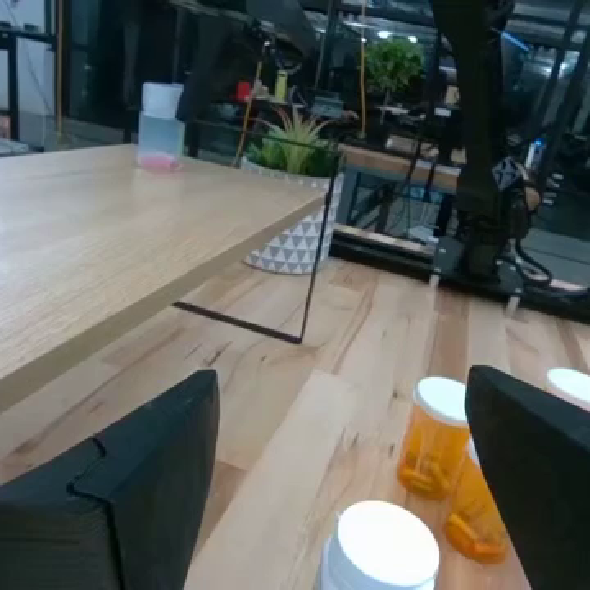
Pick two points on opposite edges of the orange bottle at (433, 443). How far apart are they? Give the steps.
Physical size ≈ 7.7 cm
Edges: (422, 495), (449, 378)
Size in pixels = √((449 − 422)² + (495 − 378)²) = 120 px
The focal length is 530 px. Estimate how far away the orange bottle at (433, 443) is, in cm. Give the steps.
Depth = focal length × physical size / size in pixels = 530 × 7.7 / 120 = 34.0 cm
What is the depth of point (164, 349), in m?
0.454
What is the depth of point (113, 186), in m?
0.342
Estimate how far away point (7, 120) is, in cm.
377.5
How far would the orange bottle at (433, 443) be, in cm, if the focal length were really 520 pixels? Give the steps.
Depth = focal length × physical size / size in pixels = 520 × 7.7 / 120 = 33.4 cm
